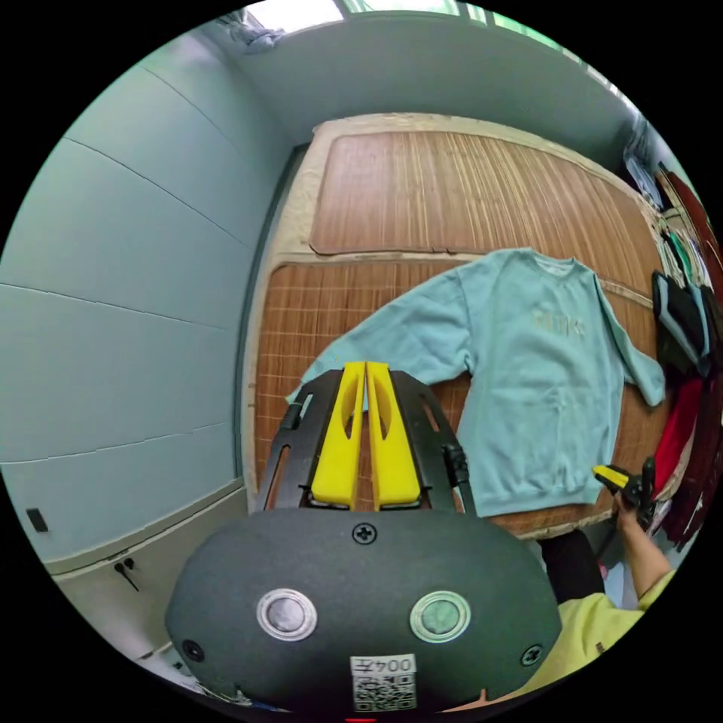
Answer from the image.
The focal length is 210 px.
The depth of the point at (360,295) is 35 cm.
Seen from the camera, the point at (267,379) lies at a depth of 35 cm.
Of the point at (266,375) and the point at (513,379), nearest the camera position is the point at (513,379).
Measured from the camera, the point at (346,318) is 35 cm away.
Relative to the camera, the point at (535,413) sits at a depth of 29 cm.
